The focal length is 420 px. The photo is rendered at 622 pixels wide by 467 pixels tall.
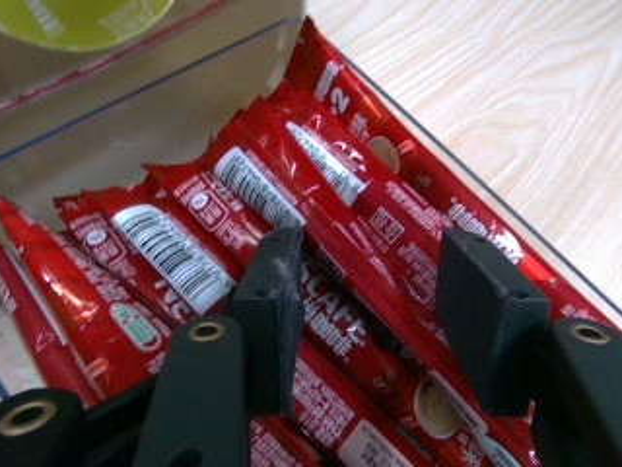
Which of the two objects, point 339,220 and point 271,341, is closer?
point 271,341

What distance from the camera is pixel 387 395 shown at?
0.10m

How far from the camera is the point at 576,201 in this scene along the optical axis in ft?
0.67

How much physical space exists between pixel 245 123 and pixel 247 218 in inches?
1.18

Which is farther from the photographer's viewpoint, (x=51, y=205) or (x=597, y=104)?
(x=597, y=104)

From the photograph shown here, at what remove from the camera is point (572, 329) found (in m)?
0.07

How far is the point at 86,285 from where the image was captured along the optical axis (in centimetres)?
9.7

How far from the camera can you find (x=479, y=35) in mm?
269

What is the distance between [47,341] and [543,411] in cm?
10.6

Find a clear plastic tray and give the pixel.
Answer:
(212,98)

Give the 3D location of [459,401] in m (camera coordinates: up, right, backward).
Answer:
(-0.034, 0.030, -0.083)

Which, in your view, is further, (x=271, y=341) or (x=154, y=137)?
(x=154, y=137)

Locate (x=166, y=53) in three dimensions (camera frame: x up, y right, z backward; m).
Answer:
(0.048, -0.039, -0.115)

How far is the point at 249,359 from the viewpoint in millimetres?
68

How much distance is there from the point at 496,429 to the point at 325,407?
0.04 meters

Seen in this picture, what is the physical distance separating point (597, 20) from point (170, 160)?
1.026 feet

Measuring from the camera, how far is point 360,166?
0.12 meters

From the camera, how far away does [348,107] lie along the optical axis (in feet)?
0.43
